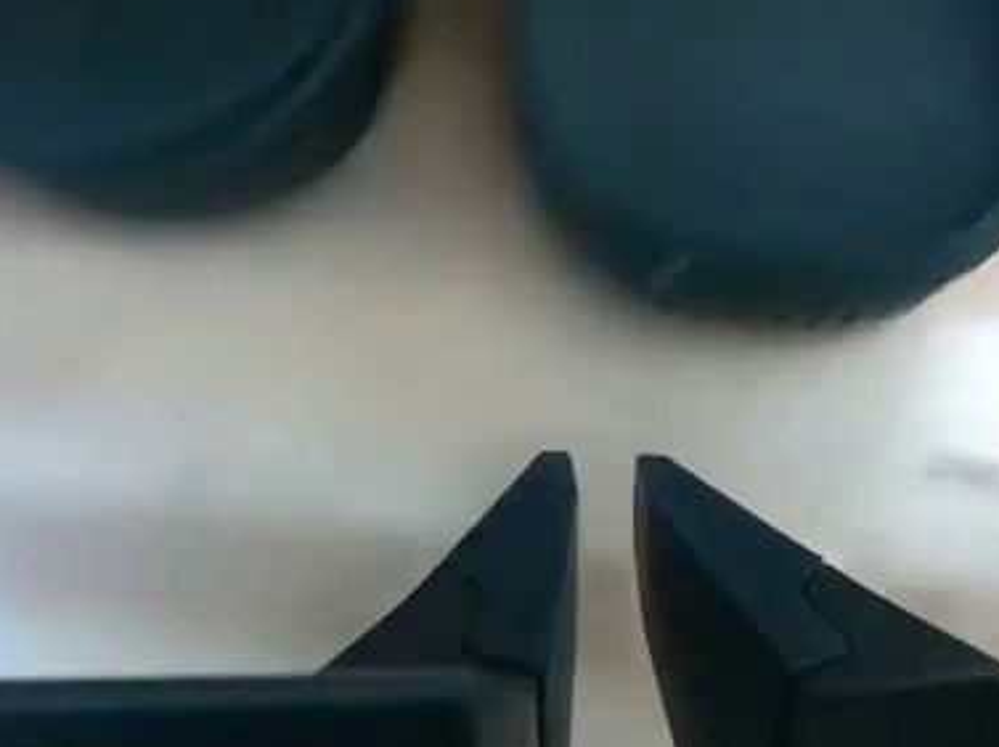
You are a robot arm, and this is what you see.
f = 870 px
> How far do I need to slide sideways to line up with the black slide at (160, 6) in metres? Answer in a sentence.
Compared with the fingertips, the black slide at (160, 6) sits off to the side by 0.073 m to the left.
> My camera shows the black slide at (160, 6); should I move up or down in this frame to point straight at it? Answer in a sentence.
Going by the hand-eye camera, the hand must shift toward the black slide at (160, 6) up.
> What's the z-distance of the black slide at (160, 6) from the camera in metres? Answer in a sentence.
The depth at the black slide at (160, 6) is 0.139 m.
